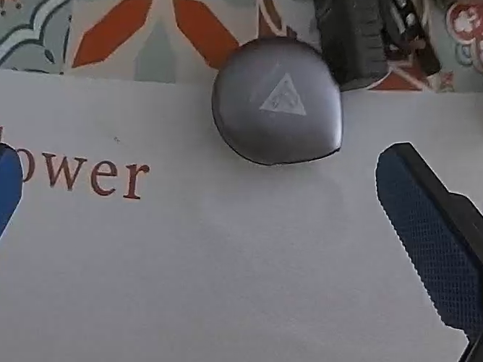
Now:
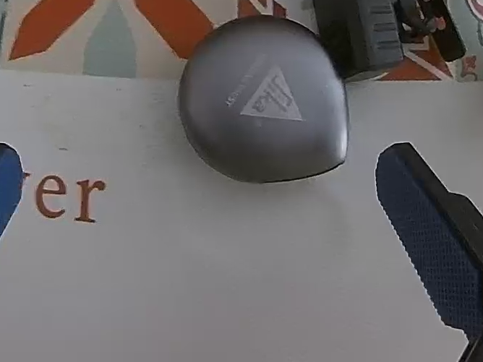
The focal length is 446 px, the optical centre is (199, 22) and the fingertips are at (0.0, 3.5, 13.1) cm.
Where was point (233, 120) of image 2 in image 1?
[253, 114]
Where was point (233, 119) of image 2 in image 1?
[253, 114]
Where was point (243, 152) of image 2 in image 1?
[260, 140]
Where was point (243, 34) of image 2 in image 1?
[262, 50]
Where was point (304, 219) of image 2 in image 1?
[308, 197]
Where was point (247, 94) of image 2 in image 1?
[265, 94]
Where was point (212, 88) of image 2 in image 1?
[238, 91]
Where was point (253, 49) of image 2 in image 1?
[270, 61]
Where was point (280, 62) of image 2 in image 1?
[291, 71]
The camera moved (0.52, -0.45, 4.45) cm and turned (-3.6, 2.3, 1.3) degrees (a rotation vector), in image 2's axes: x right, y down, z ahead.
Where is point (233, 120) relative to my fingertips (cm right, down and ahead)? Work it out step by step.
Match in image 1: (253, 114)
Lens distortion: small
Corrected for the turn = (253, 114) rotated by (3.6, -2.3, -1.3) degrees = (236, 84)
Shift in y = 84 - 120 = -36 px
Pixels from centre = 84 - 22 = 62 px
Depth = (focal length * move down - pixels from centre * move ahead) / shift = (446 * (-0.45) - 62 * 4.45) / (-36) = (-200.7 - 275.9) / (-36) = -476.6 / (-36) = 13.2 cm
Right of the camera = (x - centre x) * depth / focal length = (233 - 199) * 13.2 / 446 = 1.0 cm
Down from the camera = (y - centre y) * depth / focal length = (120 - 22) * 13.2 / 446 = 2.9 cm
Offset = (right, down, depth) - fingertips = (1.0, 2.9, 13.2) - (0.0, 3.5, 13.1) = (1.0, -0.6, 0.1) cm
Between the fingers? yes
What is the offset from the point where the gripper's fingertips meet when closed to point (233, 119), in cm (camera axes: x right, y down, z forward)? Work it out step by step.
Match in image 1: (253, 114)
Lens distortion: small
Corrected for the turn = (253, 114) rotated by (3.6, -2.3, -1.3) degrees = (236, 84)
Shift in y = 84 - 119 = -35 px
Pixels from centre = 84 - 22 = 62 px
Depth = (focal length * move down - pixels from centre * move ahead) / shift = (446 * (-0.45) - 62 * 4.45) / (-35) = (-200.7 - 275.9) / (-35) = -476.6 / (-35) = 13.6 cm
Right of the camera = (x - centre x) * depth / focal length = (233 - 199) * 13.6 / 446 = 1.0 cm
Down from the camera = (y - centre y) * depth / focal length = (119 - 22) * 13.6 / 446 = 3.0 cm
Offset = (right, down, depth) - fingertips = (1.0, 3.0, 13.6) - (0.0, 3.5, 13.1) = (1.0, -0.5, 0.5) cm
Between the fingers? maybe
